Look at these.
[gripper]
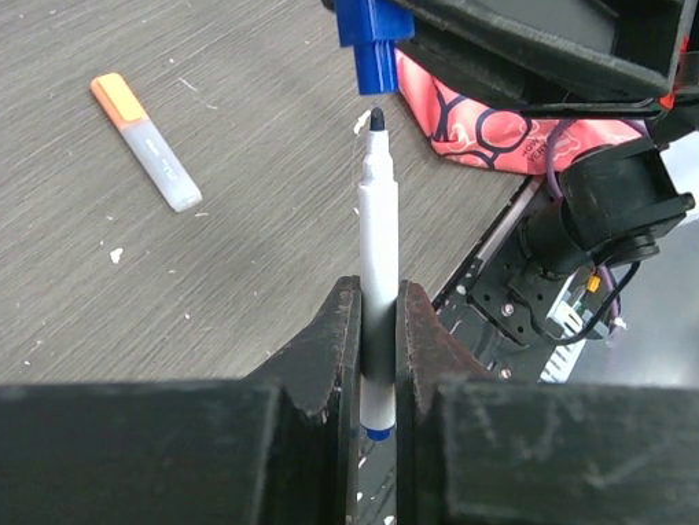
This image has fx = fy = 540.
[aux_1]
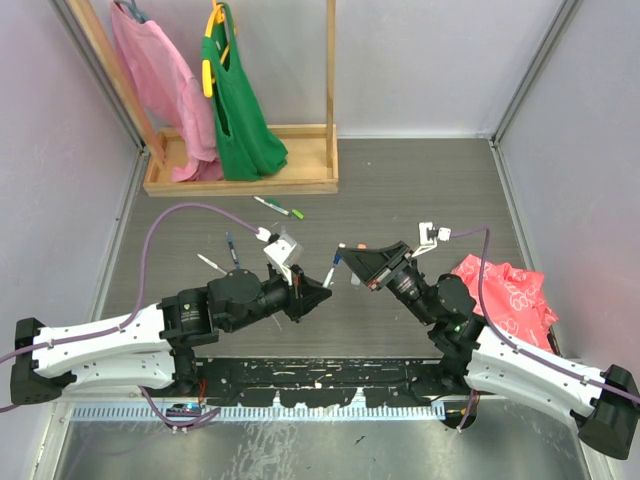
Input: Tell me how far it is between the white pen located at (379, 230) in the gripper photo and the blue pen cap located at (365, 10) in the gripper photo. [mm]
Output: 46 millimetres
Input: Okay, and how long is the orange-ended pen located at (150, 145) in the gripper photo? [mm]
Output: 116 millimetres
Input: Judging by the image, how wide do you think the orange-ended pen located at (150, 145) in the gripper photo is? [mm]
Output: 23 millimetres
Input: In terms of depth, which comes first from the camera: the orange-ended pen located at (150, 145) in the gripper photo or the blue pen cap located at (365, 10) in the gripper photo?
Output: the blue pen cap
